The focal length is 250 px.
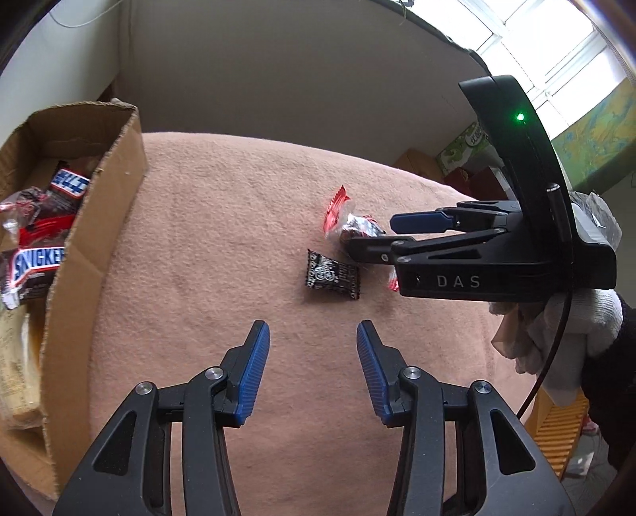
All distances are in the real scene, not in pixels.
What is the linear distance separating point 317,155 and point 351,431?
0.248 meters

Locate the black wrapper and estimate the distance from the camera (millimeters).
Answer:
[331, 274], 176 millimeters

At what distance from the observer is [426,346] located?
0.657 ft

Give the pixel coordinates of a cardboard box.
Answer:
[95,222]

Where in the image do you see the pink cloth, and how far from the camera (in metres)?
(206, 246), 0.159 metres

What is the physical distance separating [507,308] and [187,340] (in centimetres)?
19.8

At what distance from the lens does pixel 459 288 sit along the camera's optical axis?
9.7cm

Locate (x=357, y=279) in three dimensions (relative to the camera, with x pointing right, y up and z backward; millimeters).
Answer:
(36, -13, -195)

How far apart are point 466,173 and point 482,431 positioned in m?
0.916

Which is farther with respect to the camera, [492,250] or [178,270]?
[178,270]

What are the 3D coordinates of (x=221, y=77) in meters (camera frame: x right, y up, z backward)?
(-0.229, 0.463, -0.446)

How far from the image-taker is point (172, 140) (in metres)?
0.174

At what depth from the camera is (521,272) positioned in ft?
0.243

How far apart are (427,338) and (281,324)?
138 millimetres

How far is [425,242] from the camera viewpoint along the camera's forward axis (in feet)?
0.395

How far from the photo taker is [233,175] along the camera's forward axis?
0.186 meters

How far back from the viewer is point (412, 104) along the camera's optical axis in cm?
57.9

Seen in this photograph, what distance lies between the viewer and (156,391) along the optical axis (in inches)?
2.49

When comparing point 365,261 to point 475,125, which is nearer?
point 365,261

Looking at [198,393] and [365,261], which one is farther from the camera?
[365,261]

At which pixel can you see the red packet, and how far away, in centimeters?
(349, 222), 18.4 centimeters
